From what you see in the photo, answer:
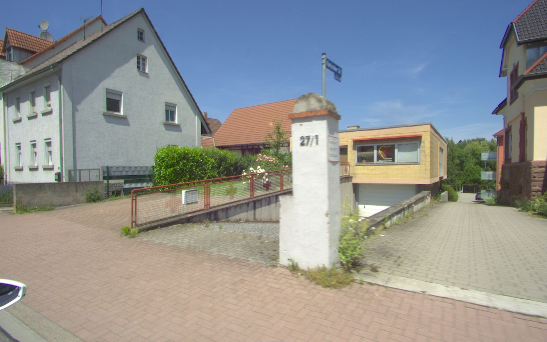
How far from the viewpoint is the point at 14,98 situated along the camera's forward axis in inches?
724

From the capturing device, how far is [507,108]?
18668 millimetres

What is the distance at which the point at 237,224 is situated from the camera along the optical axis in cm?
805

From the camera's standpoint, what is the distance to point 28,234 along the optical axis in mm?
6648

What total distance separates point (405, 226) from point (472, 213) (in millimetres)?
6042

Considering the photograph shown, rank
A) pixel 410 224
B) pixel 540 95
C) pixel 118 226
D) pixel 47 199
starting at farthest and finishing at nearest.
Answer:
pixel 540 95, pixel 47 199, pixel 410 224, pixel 118 226

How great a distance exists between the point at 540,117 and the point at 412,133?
5444 mm

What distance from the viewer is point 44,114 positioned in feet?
52.5

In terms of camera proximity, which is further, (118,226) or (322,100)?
(118,226)

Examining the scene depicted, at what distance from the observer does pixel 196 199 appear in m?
8.08

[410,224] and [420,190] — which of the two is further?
[420,190]

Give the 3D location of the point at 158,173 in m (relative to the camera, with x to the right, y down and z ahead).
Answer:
(-5.95, -0.15, 14.41)

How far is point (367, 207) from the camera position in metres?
18.4

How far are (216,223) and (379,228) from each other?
14.5 feet

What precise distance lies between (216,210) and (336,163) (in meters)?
5.24

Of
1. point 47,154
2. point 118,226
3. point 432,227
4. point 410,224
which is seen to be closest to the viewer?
point 118,226

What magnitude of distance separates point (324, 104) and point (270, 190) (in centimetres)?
747

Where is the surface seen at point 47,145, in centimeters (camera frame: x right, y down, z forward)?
(-1291, -167, 1593)

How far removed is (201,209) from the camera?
873cm

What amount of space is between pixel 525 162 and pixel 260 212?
1429 centimetres

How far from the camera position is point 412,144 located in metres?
16.3

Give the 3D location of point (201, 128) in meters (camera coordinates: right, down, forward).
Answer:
(-5.65, -3.57, 21.96)

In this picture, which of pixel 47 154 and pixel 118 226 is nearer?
pixel 118 226
